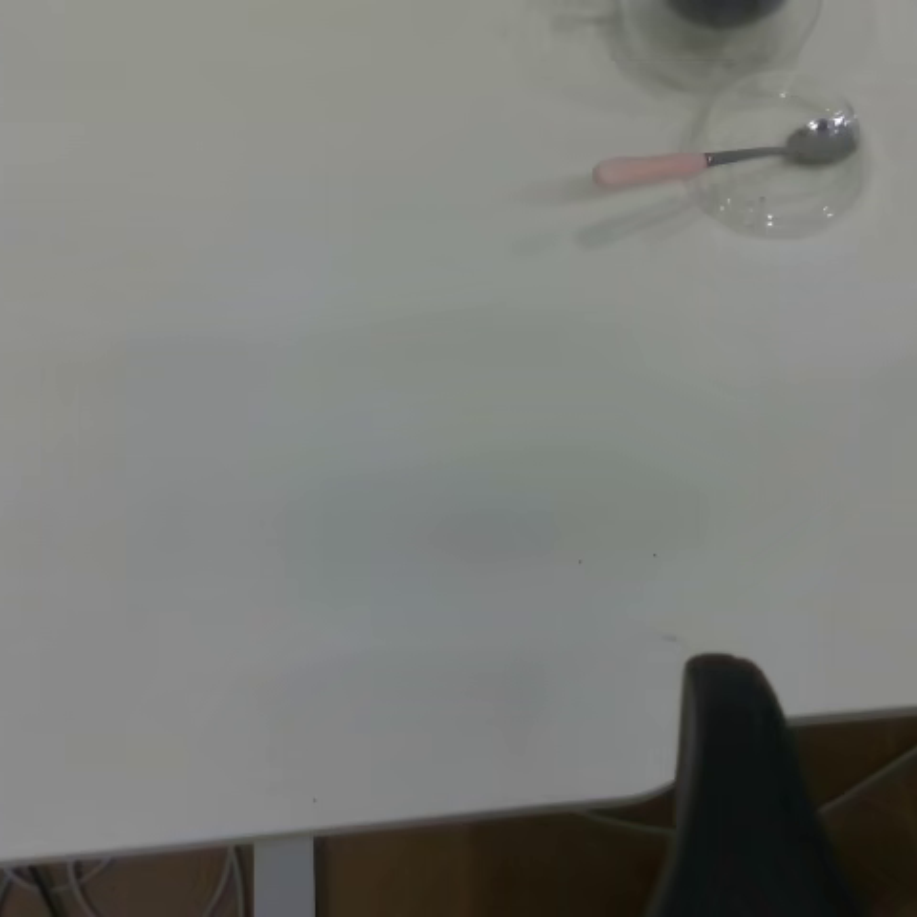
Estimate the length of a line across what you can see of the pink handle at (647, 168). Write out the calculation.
Actual size ≈ 5.6 cm
Edge pixels: (593, 176), (706, 161)
Size in the image = √((706 − 593)² + (176 − 161)²) = 114 px
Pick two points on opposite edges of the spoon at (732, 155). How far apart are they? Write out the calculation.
Actual size ≈ 13.3 cm
Edge pixels: (593, 177), (859, 136)
Size in the image = √((859 − 593)² + (177 − 136)²) = 269 px
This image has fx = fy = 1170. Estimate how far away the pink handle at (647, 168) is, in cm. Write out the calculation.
Distance from the camera = focal length × actual size ÷ size in the image = 1170 × 5.6 ÷ 114 = 57.5 cm
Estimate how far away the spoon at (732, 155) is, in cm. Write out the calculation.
Distance from the camera = focal length × actual size ÷ size in the image = 1170 × 13.3 ÷ 269 = 57.8 cm
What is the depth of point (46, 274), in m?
0.551
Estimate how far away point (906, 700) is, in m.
0.458
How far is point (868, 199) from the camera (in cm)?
56.7
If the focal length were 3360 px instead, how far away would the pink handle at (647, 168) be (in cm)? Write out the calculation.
Distance from the camera = focal length × actual size ÷ size in the image = 3360 × 5.6 ÷ 114 = 165.1 cm
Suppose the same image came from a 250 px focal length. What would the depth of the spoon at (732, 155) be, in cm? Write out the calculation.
Distance from the camera = focal length × actual size ÷ size in the image = 250 × 13.3 ÷ 269 = 12.4 cm
